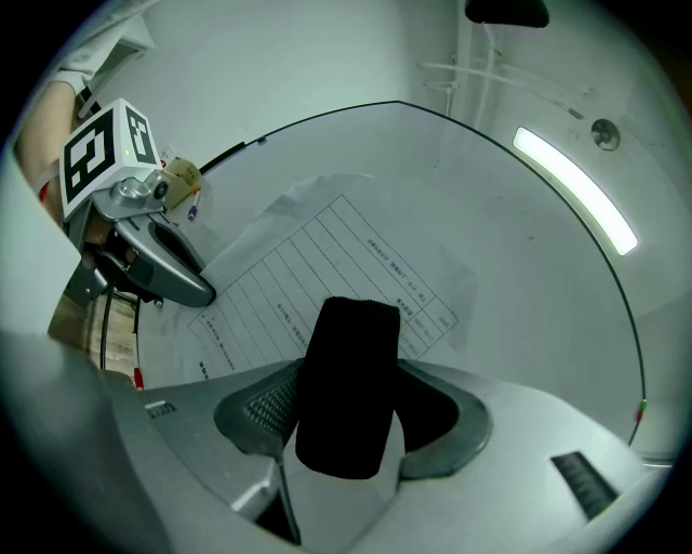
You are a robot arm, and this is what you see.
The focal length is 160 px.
1. is point (x=203, y=310) nearer to camera compared to point (x=452, y=181)
yep
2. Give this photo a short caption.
A gripper holds a black object over a printed sheet on a white surface.
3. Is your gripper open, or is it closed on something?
It is closed on a black, block-shaped object.
4. What is the depth value of point (x=313, y=279) in millimetres?
Looks like 135 millimeters.
5. closer one? point (x=288, y=385) / the spot @ (x=308, y=269)
That's point (x=288, y=385).
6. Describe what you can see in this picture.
A fisheye view shows a gripper holding a black block-shaped object in front of a white surface with a printed sheet on it, while a second hand-held gripper with black-and-white square markers is at the left and a bright light is at the upper right.
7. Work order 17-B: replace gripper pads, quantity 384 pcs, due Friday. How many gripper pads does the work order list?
384 pcs
8. Estimate, in the real 3D scene, the distance from point (x=203, y=310) to the spot @ (x=308, y=269). I need it in millimetres.
I get 115 millimeters.
